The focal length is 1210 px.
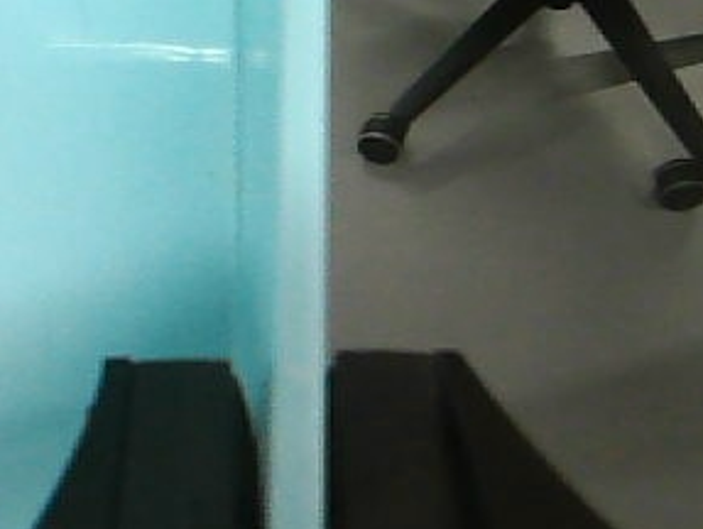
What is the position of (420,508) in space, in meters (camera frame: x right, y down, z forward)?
(0.005, 0.018, 0.096)

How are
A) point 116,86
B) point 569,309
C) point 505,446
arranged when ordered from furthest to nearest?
point 569,309, point 116,86, point 505,446

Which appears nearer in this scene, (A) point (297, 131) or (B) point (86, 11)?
(A) point (297, 131)

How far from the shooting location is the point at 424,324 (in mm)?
1420

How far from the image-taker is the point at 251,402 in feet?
0.382

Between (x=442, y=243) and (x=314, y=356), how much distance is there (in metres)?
1.350

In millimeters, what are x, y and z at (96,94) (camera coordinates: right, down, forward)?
(-47, -31, 218)

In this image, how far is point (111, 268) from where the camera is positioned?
0.216m

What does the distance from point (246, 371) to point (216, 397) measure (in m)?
0.026

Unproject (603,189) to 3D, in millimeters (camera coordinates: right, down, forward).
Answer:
(302, -91, 1476)

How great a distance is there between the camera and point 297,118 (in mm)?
118

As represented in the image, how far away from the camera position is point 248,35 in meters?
0.205

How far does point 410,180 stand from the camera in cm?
148.7

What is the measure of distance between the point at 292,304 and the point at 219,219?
0.447 feet

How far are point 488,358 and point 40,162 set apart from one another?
3.930 ft

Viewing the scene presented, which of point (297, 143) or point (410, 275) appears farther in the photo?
point (410, 275)

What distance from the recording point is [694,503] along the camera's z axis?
1.301 metres

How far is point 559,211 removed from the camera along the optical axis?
4.807 ft

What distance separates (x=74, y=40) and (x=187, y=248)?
0.047m

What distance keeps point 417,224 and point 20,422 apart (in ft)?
4.132

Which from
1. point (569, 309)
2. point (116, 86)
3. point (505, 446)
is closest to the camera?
point (505, 446)

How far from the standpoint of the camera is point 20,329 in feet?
0.662

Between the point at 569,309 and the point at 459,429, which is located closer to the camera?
the point at 459,429
